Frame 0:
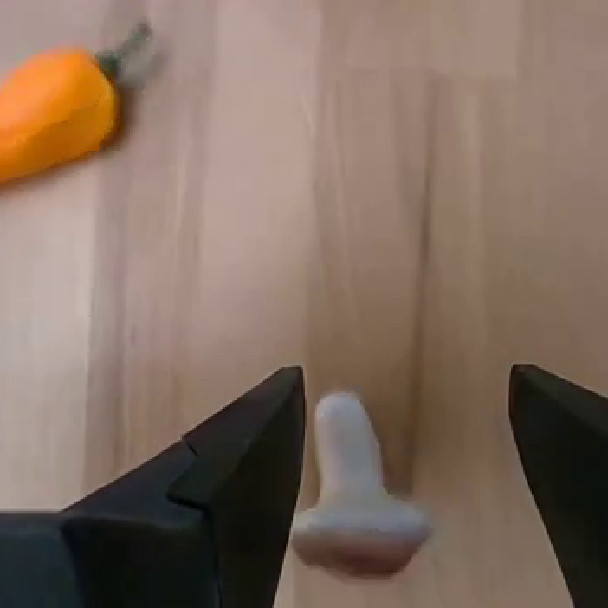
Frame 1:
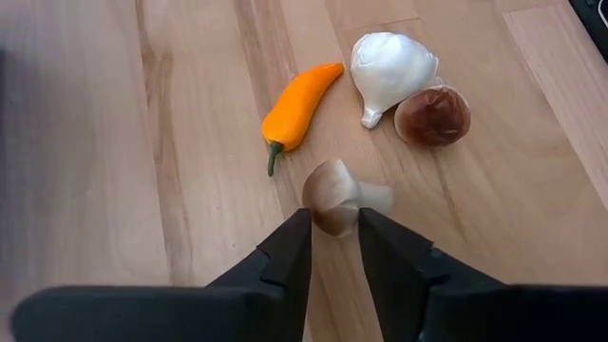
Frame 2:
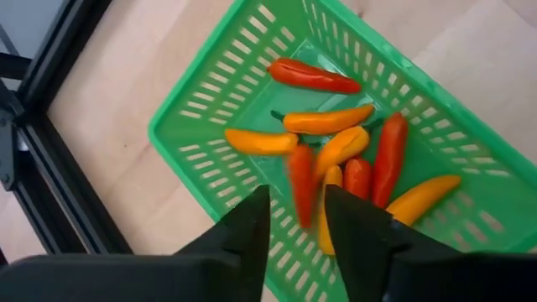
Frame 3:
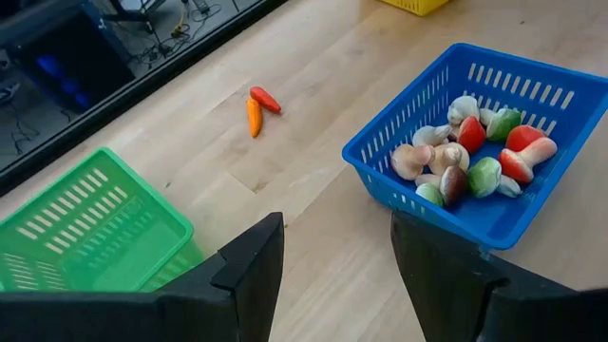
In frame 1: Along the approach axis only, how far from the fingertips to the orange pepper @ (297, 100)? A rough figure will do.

around 3 centimetres

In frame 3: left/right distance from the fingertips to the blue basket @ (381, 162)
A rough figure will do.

5 centimetres to the right

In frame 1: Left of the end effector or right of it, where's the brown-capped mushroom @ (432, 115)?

right

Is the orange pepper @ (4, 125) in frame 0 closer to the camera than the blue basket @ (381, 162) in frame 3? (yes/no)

yes

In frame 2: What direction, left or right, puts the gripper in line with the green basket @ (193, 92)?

left

